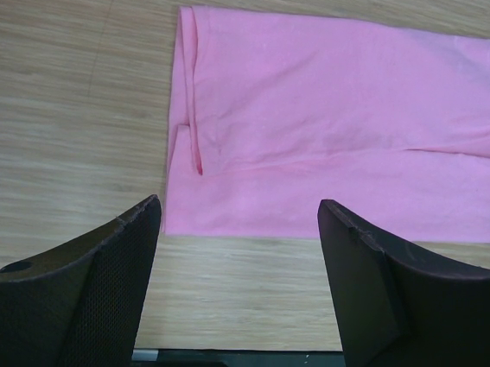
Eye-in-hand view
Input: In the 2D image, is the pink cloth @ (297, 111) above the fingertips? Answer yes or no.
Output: Yes
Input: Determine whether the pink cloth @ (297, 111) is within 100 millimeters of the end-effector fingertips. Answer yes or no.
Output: No
